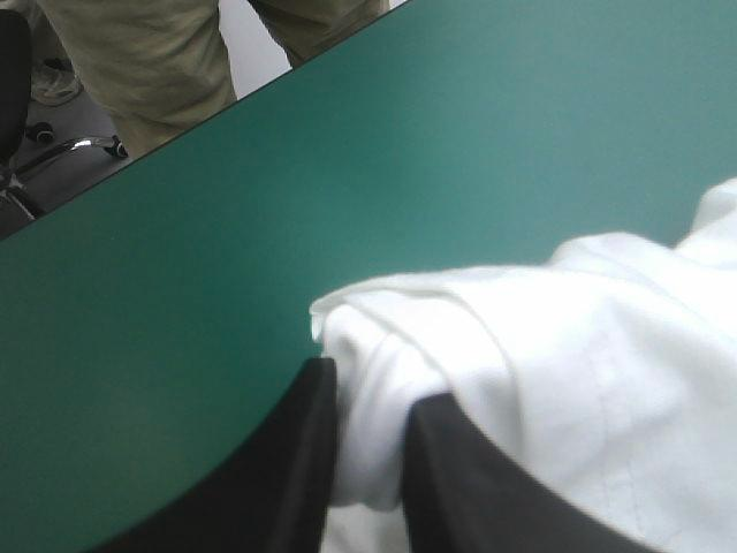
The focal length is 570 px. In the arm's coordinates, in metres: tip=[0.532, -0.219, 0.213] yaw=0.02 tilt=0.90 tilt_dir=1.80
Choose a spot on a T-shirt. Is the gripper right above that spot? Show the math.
T-shirt: pixel (484, 345)
Where the gripper would land: (371, 397)
Offset right in the picture ≈ 0.025 m
Offset up in the picture ≈ 0.003 m
Picture right, in the arm's axes = (cos(yaw), sin(yaw)) = (cos(0.02), sin(0.02)) = (1.000, 0.020)
Picture up, in the arm's axes = (-sin(yaw), cos(yaw)) = (-0.020, 1.000)
Move = offset right · picture right + offset up · picture up = 0.025 · (1.000, 0.020) + 0.003 · (-0.020, 1.000) = (0.025, 0.004) m
Target = tip + move = (0.532, -0.219) + (0.025, 0.004) = (0.557, -0.215) m
Length of the move = √(0.025² + 0.004²) = 0.025 m
Lined up (within 0.02 m)? 0.025 ≥ 0.02, so no
